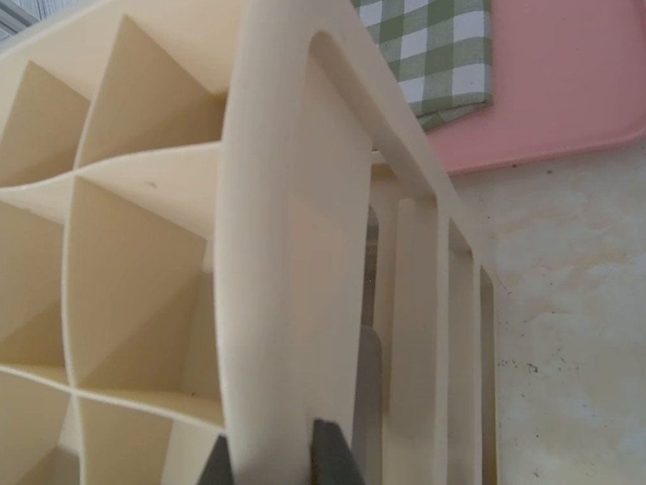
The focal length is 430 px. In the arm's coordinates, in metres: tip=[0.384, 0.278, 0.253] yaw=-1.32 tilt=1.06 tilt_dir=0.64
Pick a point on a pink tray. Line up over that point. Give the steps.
Pink tray: at (562, 33)
Going straight down, the gripper lands at: (396, 429)
Gap right in the picture ≈ 0.098 m
Gap up in the picture ≈ 0.250 m
Picture right, in the arm's axes = (cos(yaw), sin(yaw)) = (cos(-1.32), sin(-1.32)) = (0.248, -0.969)
Picture up, in the arm's axes = (-sin(yaw), cos(yaw)) = (0.969, 0.248)
Move = gap right * picture right + gap up * picture up = 0.098 * (0.248, -0.969) + 0.250 * (0.969, 0.248) = (0.267, -0.033) m
Target = tip + move = (0.384, 0.278) + (0.267, -0.033) = (0.651, 0.245) m
Length of the move = sqrt(0.267^2 + (-0.033)^2) = 0.269 m
Lined up already (within 0.02 m)? 0.269 >= 0.02, so no
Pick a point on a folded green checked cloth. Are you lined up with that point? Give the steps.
Folded green checked cloth: at (433, 33)
Going straight down, the gripper lands at: (396, 429)
Gap right in the picture ≈ 0.011 m
Gap up in the picture ≈ 0.285 m
Picture right, in the arm's axes = (cos(yaw), sin(yaw)) = (cos(-1.32), sin(-1.32)) = (0.248, -0.969)
Picture up, in the arm's axes = (-sin(yaw), cos(yaw)) = (0.969, 0.248)
Move = gap right * picture right + gap up * picture up = 0.011 * (0.248, -0.969) + 0.285 * (0.969, 0.248) = (0.279, 0.060) m
Target = tip + move = (0.384, 0.278) + (0.279, 0.060) = (0.663, 0.338) m
Length of the move = sqrt(0.279^2 + 0.060^2) = 0.285 m
Lined up (within 0.02 m)? 0.285 >= 0.02, so no
